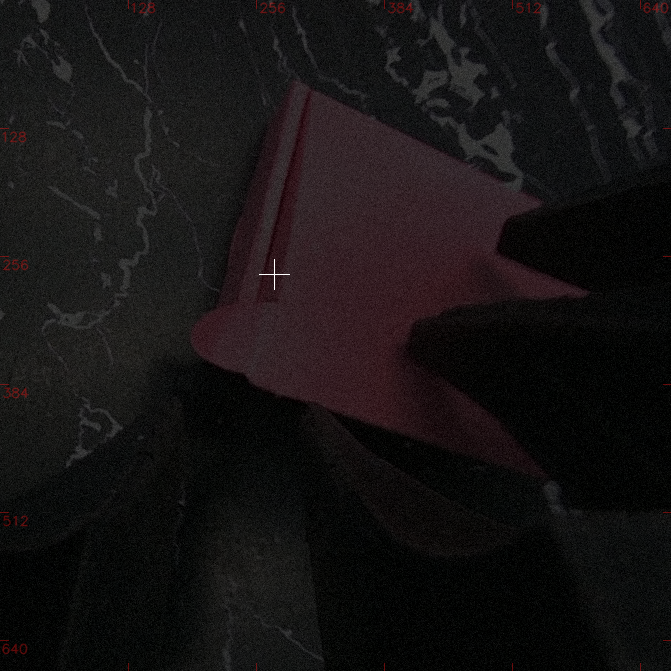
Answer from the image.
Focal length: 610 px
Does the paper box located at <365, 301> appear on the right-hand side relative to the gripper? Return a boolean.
true

